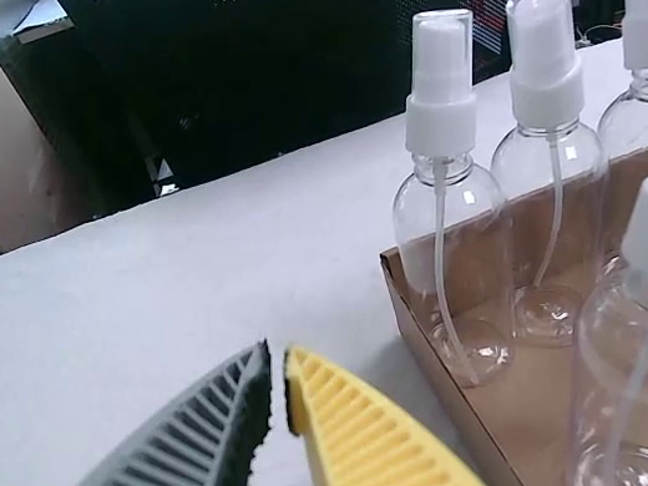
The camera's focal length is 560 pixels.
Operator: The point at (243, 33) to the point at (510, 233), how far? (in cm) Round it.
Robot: 42 cm
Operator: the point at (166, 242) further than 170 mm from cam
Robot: yes
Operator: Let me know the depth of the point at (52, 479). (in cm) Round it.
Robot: 26 cm
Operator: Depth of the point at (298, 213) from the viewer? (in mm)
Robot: 396 mm
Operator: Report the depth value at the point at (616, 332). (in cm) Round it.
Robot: 15 cm
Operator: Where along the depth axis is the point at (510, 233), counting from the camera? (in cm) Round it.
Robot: 23 cm
